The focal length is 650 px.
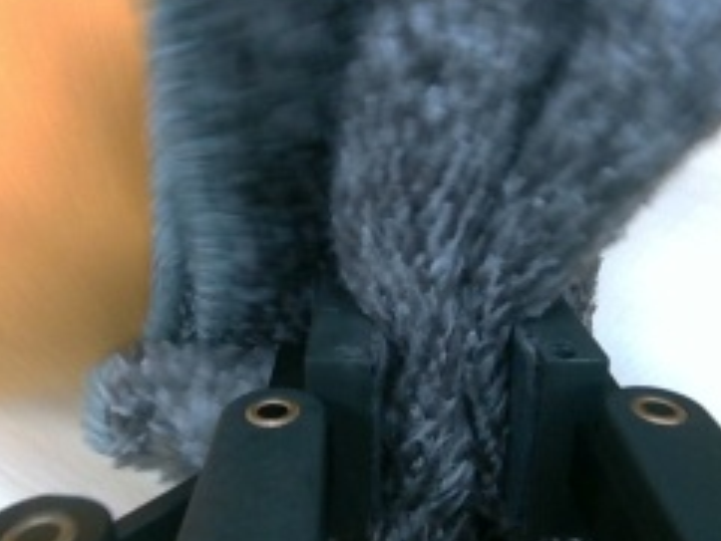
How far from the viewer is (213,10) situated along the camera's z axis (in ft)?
0.236

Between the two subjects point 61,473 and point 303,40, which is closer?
point 303,40

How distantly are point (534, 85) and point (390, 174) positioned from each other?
1.8 cm

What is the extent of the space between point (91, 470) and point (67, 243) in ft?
0.182

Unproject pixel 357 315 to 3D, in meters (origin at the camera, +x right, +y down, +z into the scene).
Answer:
(0.000, 0.006, 0.080)

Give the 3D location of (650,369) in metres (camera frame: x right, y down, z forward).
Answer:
(0.069, 0.023, 0.154)

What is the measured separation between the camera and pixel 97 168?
0.162m

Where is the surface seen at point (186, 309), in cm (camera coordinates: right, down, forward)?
(-2.5, 0.6, 9.4)

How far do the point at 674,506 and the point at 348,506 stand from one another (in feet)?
0.119

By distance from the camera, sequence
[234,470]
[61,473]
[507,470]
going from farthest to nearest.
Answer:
[61,473] > [507,470] > [234,470]

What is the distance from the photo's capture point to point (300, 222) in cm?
8.8

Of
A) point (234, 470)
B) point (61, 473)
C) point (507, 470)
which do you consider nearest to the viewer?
point (234, 470)

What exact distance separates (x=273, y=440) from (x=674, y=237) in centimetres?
14.1

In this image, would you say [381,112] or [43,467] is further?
[43,467]

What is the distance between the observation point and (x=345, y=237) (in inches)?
3.10

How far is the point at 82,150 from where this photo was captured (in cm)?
16.3

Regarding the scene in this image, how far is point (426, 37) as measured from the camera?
0.068 m

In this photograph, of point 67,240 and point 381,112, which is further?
point 67,240

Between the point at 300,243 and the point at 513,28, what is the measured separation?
3.9cm

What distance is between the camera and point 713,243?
6.65 inches

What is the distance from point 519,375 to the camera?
76 mm

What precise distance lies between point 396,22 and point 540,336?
1.51 inches

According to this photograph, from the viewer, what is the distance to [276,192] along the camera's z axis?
0.085 metres
